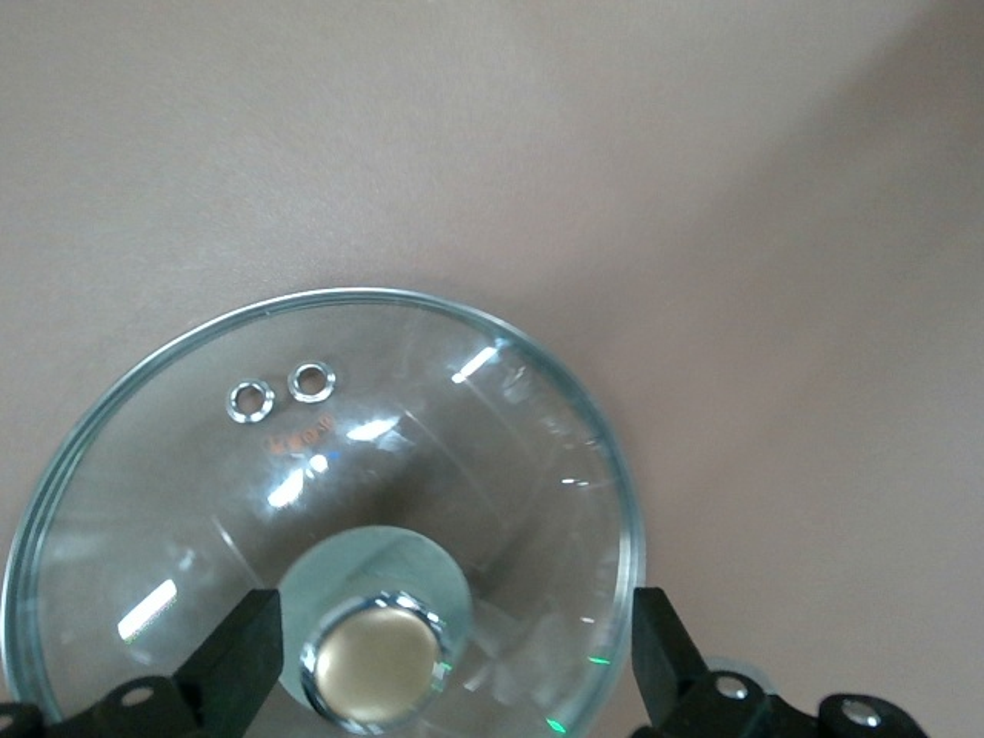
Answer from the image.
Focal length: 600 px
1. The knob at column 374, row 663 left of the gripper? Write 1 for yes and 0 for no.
1
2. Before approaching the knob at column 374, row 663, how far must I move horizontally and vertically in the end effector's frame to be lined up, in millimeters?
Left 28 mm, down 30 mm.
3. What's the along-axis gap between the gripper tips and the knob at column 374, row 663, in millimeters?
19 mm.
